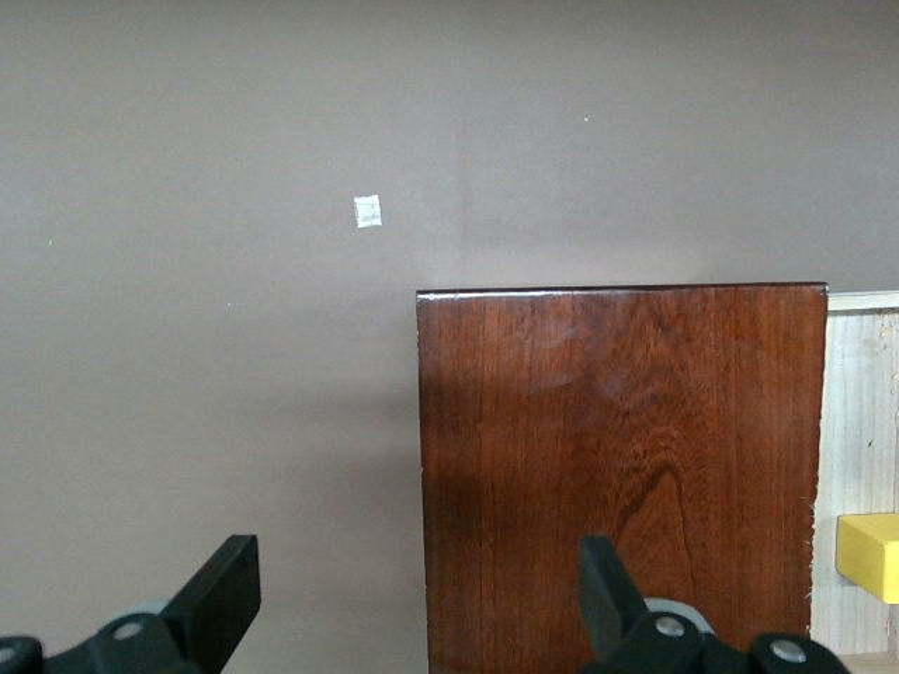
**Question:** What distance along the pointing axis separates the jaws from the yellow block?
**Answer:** 24.6cm

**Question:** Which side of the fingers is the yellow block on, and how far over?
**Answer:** right by 33.0cm

